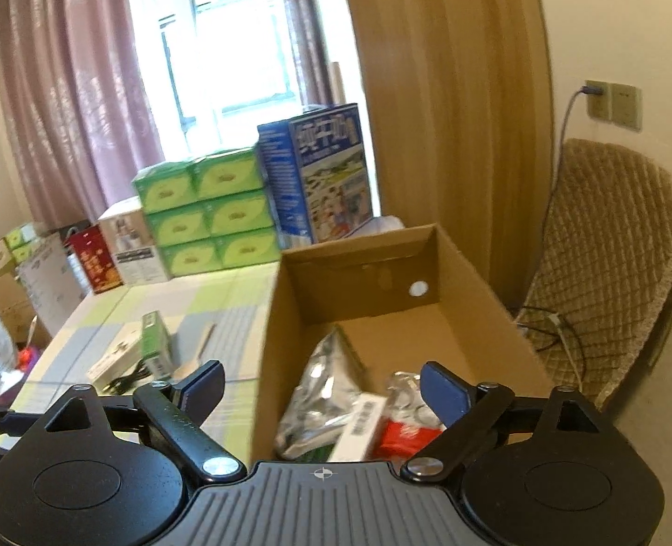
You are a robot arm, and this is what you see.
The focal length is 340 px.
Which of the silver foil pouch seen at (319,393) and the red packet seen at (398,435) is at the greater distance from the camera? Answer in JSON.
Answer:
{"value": "silver foil pouch"}
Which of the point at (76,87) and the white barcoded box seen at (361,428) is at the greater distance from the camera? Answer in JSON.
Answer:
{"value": "point at (76,87)"}
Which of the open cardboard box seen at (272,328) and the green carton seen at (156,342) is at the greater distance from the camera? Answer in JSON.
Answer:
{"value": "green carton"}
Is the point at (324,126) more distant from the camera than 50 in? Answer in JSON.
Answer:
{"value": false}
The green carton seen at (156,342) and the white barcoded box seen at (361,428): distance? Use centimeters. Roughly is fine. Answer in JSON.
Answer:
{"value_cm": 33}
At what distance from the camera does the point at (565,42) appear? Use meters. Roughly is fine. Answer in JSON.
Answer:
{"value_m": 0.56}
